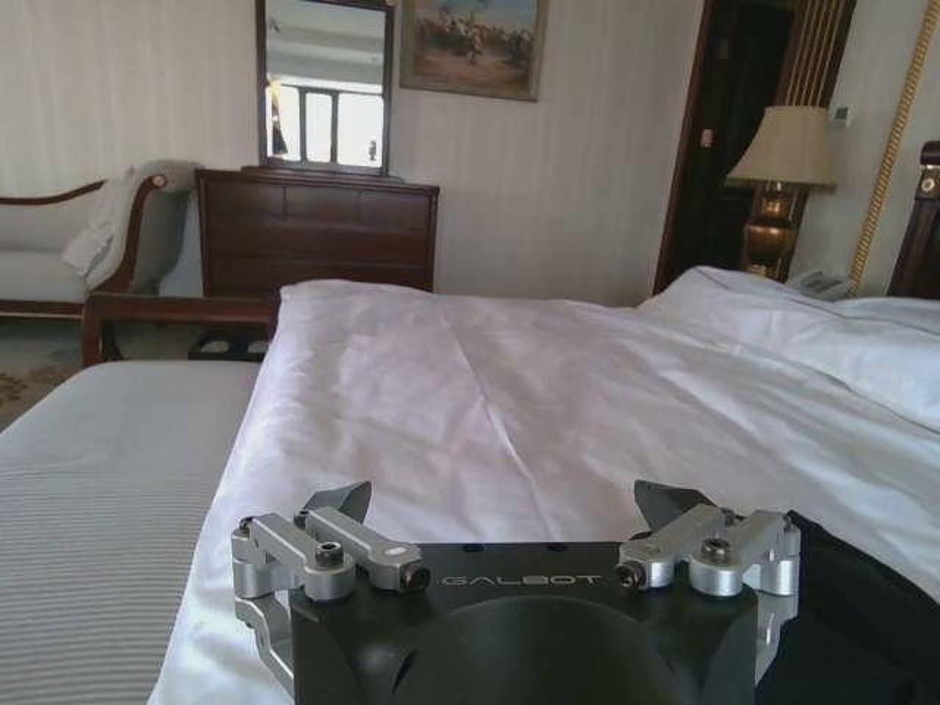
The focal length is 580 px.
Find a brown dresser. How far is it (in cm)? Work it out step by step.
Position in the image: (279, 228)
Edges: (201, 232), (434, 232)
Size in pixels = 434 - 201 = 233 px
Real size ≈ 112.3 cm
Distance from the camera = focal length · real size / size in pixels = 580 · 112.3 / 233 = 279.5 cm
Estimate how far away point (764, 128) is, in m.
2.38
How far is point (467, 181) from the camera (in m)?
3.41
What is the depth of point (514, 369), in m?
1.01
